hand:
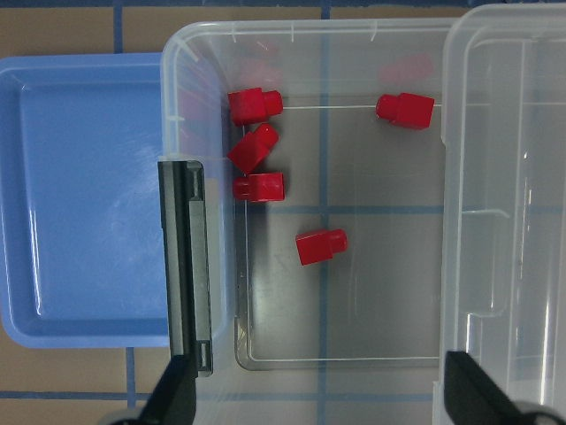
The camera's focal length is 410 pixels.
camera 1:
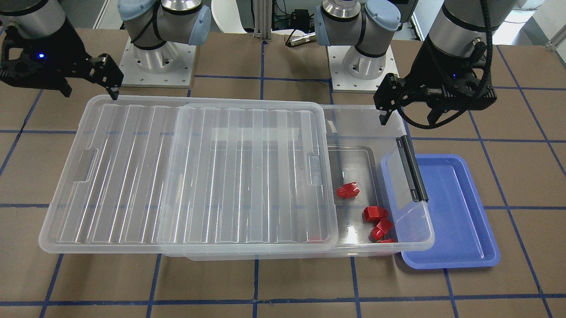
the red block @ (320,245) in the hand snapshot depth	454 mm
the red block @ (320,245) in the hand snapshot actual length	57 mm
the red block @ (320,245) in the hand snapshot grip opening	34 mm
